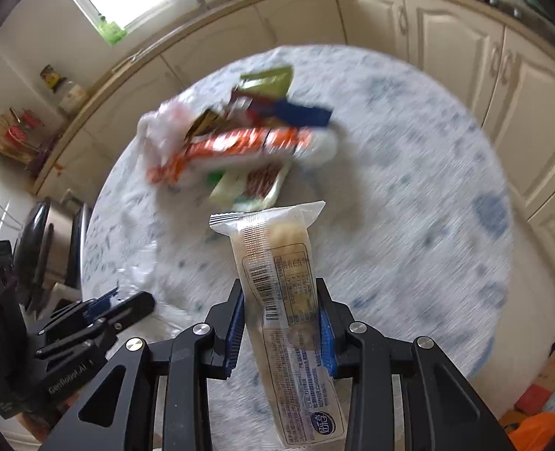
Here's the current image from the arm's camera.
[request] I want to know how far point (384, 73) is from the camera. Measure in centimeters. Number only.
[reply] 21.4
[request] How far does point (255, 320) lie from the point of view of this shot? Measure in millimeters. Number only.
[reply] 95
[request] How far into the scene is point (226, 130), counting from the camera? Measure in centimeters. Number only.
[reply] 21.5
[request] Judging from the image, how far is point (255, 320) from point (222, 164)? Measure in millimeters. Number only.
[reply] 122
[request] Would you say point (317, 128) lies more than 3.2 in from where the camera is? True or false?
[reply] true
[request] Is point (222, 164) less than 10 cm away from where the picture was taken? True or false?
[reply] false
